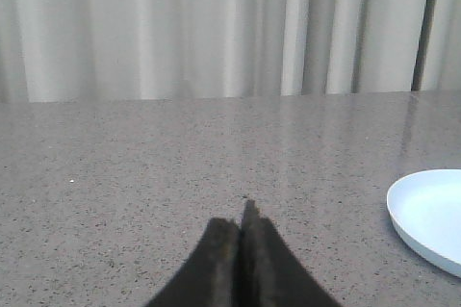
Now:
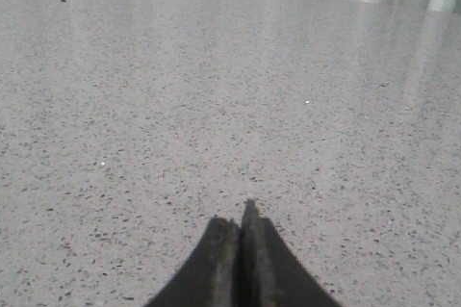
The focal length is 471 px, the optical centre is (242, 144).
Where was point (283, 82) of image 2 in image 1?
[162, 214]
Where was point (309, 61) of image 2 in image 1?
[183, 182]
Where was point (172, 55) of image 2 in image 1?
[61, 206]
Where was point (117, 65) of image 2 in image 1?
[11, 233]
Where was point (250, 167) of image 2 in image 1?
out of view
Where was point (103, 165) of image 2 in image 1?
out of view
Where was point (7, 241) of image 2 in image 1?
out of view
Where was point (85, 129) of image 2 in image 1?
out of view
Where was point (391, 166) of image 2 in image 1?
hidden
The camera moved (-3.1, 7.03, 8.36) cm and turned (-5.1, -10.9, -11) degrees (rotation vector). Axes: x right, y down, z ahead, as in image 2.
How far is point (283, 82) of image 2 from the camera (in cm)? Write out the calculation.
Match in image 1: (162, 214)
Lens distortion: small
With the camera's turn undone = (162, 214) rotated by (5.1, 10.9, 11) degrees = (245, 163)
Disparity in y = 163 − 82 = 81 px
Pixels from centre = 163 − 144 = 19 px
Depth = (focal length × move down − pixels from centre × move ahead) ÷ disparity = (471 × 7.03 − 19 × 8.36) ÷ 81 = (3311.13 − 158.84) ÷ 81 = 3152.29 ÷ 81 = 38.9 cm
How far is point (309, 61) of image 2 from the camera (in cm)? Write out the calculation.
Match in image 1: (183, 182)
Lens distortion: small
With the camera's turn undone = (183, 182) rotated by (5.1, 10.9, 11) degrees = (270, 137)
Disparity in y = 137 − 61 = 76 px
Pixels from centre = 137 − 144 = -7 px
Depth = (focal length × move down − pixels from centre × move ahead) ÷ disparity = (471 × 7.03 − (-7) × 8.36) ÷ 76 = (3311.13 − (-58.52)) ÷ 76 = 3369.65 ÷ 76 = 44.3 cm
